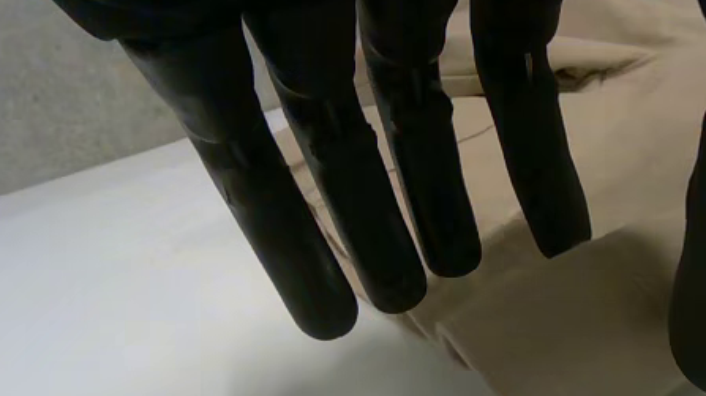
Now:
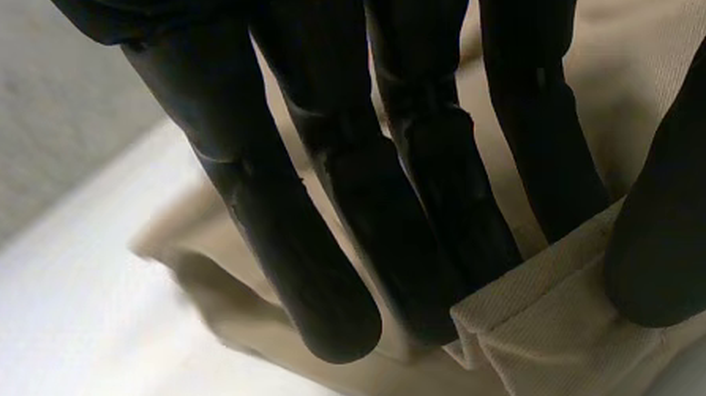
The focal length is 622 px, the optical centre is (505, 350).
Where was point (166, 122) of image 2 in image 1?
hidden
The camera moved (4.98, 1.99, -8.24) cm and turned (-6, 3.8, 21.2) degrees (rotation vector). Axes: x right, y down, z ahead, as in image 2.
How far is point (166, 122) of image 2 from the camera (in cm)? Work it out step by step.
Same point in image 1: hidden, so can't triangulate
Depth ≈ 66.9 cm
